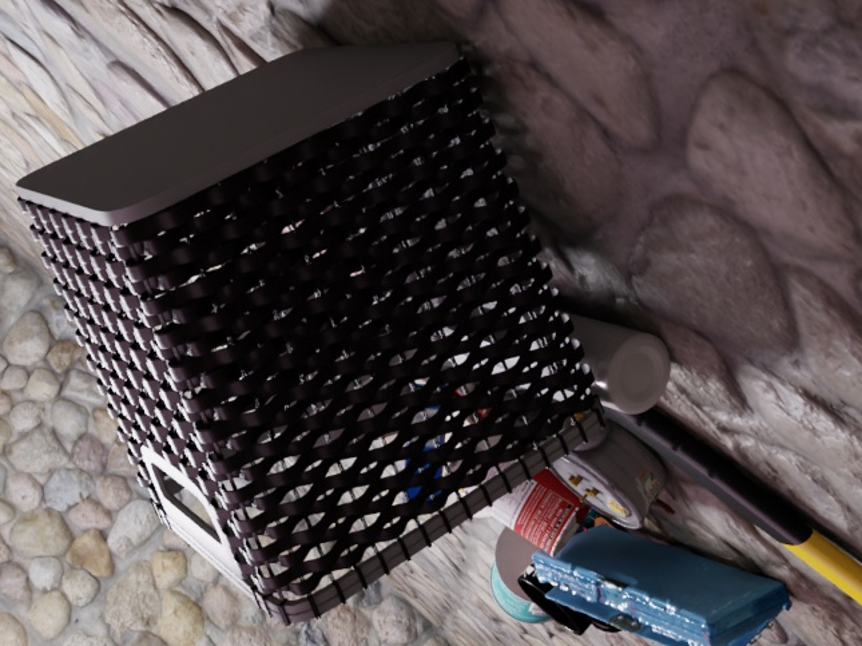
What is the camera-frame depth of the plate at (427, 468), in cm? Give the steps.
Opposite edges: (425, 377), (419, 499)
Real size across the view ≈ 12.2 cm
Size in the image = sqrt((425 - 419)^2 + (499 - 377)^2) = 122 px
Focal length ≈ 1230 px
Depth = focal length * real size / size in the image = 1230 * 12.2 / 122 = 123.0 cm
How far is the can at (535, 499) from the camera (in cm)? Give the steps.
Opposite edges: (491, 517), (592, 419)
Real size across the view ≈ 12.4 cm
Size in the image = sqrt((592 - 491)^2 + (517 - 419)^2) = 141 px
Depth = focal length * real size / size in the image = 1230 * 12.4 / 141 = 108.2 cm
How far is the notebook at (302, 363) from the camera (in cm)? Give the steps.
Opposite edges: (208, 371), (433, 372)
Real size across the view ≈ 21.4 cm
Size in the image = sqrt((433 - 208)^2 + (372 - 371)^2) = 225 px
Depth = focal length * real size / size in the image = 1230 * 21.4 / 225 = 117.0 cm
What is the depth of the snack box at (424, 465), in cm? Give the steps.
Opposite edges: (424, 379), (421, 500)
Real size across the view ≈ 10.5 cm
Size in the image = sqrt((424 - 421)^2 + (500 - 379)^2) = 121 px
Depth = focal length * real size / size in the image = 1230 * 10.5 / 121 = 106.7 cm
